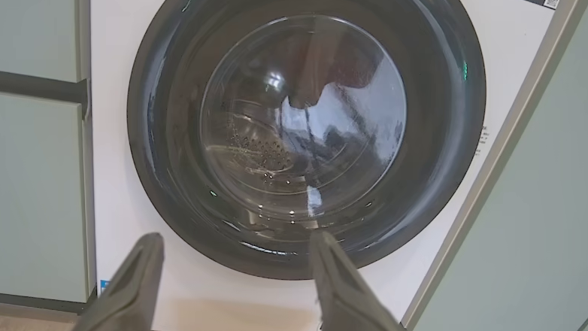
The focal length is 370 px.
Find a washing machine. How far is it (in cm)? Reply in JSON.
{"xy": [312, 62], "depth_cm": 51.0}
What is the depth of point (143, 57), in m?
0.463
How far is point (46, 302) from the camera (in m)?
0.701
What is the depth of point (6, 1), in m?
0.448
